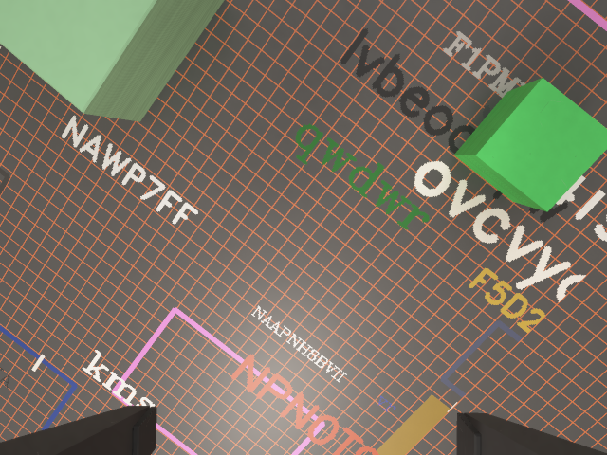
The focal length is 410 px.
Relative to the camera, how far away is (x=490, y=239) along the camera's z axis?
8.11 inches

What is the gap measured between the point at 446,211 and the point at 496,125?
0.051m

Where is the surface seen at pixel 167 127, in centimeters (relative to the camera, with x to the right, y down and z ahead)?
(-7.1, -5.2, 21.6)

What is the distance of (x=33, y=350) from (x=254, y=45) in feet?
0.724

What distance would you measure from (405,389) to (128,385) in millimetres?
162

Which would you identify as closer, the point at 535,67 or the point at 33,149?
the point at 535,67

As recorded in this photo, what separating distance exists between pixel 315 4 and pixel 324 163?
7.5 centimetres

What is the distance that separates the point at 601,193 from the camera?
0.196 meters

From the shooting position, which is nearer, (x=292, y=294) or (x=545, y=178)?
(x=545, y=178)

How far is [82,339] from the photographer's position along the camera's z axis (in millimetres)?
244

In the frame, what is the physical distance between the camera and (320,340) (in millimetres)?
226

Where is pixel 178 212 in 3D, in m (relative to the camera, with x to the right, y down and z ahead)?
(-0.068, -0.008, 0.223)

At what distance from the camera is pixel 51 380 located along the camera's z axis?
25.2 cm

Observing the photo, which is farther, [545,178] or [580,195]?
[580,195]

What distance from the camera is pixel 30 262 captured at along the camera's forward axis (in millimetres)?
239

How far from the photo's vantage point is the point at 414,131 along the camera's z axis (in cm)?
20.1

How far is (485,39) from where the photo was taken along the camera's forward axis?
7.50 inches
